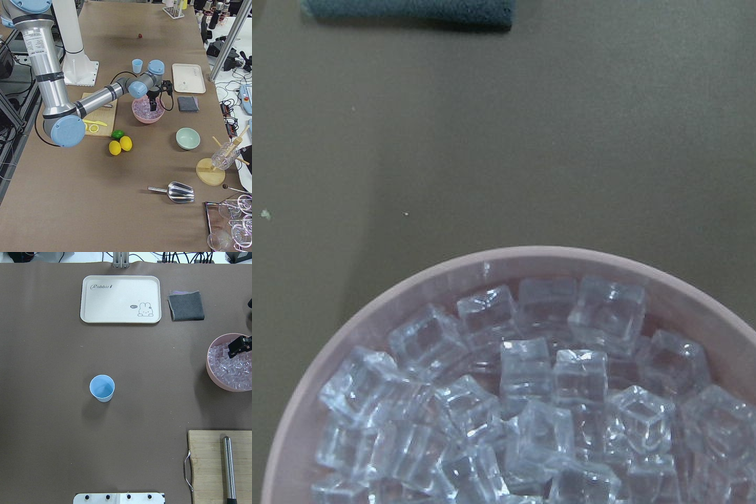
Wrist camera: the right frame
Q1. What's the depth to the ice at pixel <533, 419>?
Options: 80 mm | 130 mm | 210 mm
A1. 210 mm

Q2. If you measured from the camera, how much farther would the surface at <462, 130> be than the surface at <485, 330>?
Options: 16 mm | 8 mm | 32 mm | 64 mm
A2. 64 mm

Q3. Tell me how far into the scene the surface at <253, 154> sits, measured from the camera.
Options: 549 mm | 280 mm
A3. 280 mm

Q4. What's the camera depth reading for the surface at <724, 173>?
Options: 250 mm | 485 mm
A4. 250 mm

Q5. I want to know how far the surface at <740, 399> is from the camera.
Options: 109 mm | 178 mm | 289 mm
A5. 178 mm

